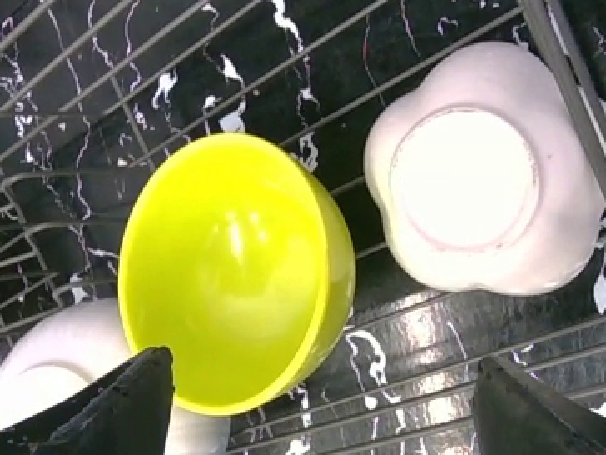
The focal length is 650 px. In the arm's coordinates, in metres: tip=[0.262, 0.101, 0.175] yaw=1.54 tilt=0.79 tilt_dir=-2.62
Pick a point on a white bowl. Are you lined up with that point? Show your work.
White bowl: pixel (79, 342)
Where the gripper would land, going straight down: (455, 279)
Error right in the picture ≈ -0.156 m
Error up in the picture ≈ -0.036 m
Picture right, in the arm's axes = (cos(yaw), sin(yaw)) = (cos(1.54), sin(1.54)) = (0.031, 1.000)
Picture up, in the arm's axes = (-sin(yaw), cos(yaw)) = (-1.000, 0.031)
Move = error right * picture right + error up * picture up = -0.156 * (0.031, 1.000) + (-0.036) * (-1.000, 0.031) = (0.031, -0.157) m
Goal = tip + move = (0.262, 0.101) + (0.031, -0.157) = (0.293, -0.056) m
Distance to move = sqrt(0.031^2 + (-0.157)^2) = 0.160 m
Lined up (within 0.02 m)? 0.160 >= 0.02, so no
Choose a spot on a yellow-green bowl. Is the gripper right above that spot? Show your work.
Yellow-green bowl: pixel (238, 259)
Where the gripper would land, going straight down: (455, 279)
Error right in the picture ≈ -0.102 m
Error up in the picture ≈ -0.002 m
Picture right, in the arm's axes = (cos(yaw), sin(yaw)) = (cos(1.54), sin(1.54)) = (0.031, 1.000)
Picture up, in the arm's axes = (-sin(yaw), cos(yaw)) = (-1.000, 0.031)
Move = error right * picture right + error up * picture up = -0.102 * (0.031, 1.000) + (-0.002) * (-1.000, 0.031) = (-0.001, -0.102) m
Goal = tip + move = (0.262, 0.101) + (-0.001, -0.102) = (0.261, -0.001) m
Distance to move = sqrt((-0.001)^2 + (-0.102)^2) = 0.102 m
Lined up (within 0.02 m)? 0.102 >= 0.02, so no
